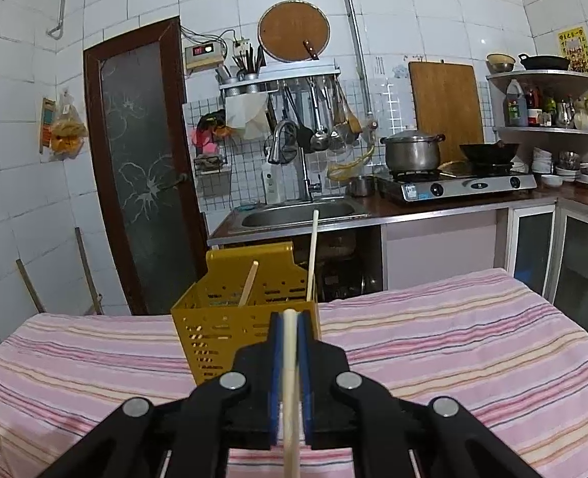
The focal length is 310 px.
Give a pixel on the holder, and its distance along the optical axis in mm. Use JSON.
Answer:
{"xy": [226, 326], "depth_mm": 307}

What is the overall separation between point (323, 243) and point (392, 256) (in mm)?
265

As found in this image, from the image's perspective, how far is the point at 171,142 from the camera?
1.535 metres

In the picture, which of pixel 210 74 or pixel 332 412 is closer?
pixel 332 412

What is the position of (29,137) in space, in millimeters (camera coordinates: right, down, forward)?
(-1458, -562, 1203)

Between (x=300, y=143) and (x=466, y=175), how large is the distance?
2.497 feet

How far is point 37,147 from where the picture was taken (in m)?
1.281

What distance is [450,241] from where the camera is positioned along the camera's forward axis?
1150 millimetres

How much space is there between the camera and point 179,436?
0.052 m

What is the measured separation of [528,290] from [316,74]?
1.343 metres

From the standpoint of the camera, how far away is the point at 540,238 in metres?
1.111

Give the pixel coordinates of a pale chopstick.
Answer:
[292, 462]

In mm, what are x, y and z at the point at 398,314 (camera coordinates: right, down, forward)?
(160, 114, 451)

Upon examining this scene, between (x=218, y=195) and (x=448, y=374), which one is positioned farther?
(x=218, y=195)

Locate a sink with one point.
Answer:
(296, 214)

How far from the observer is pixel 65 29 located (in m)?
1.271

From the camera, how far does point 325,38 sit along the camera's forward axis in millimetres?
1381

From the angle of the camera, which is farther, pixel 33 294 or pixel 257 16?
pixel 257 16

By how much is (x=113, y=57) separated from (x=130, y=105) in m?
0.350

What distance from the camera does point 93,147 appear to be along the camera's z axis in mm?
1525
